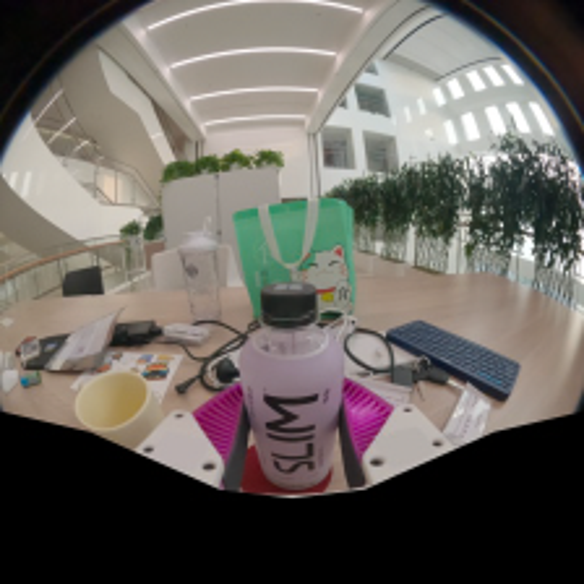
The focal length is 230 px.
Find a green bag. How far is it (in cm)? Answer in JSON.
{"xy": [311, 241], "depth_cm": 46.4}
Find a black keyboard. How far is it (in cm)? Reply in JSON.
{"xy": [452, 358], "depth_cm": 28.8}
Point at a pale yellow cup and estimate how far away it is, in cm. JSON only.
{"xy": [121, 408], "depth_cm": 16.9}
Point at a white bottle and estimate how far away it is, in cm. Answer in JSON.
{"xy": [290, 368], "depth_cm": 9.6}
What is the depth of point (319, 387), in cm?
9.8
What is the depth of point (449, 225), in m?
2.125
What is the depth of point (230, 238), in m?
2.748
